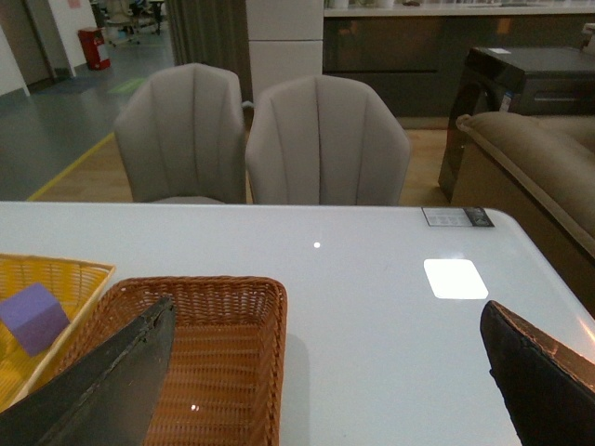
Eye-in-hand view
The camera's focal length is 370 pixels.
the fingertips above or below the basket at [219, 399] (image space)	above
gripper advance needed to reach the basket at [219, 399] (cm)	20
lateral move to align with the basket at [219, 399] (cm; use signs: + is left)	10
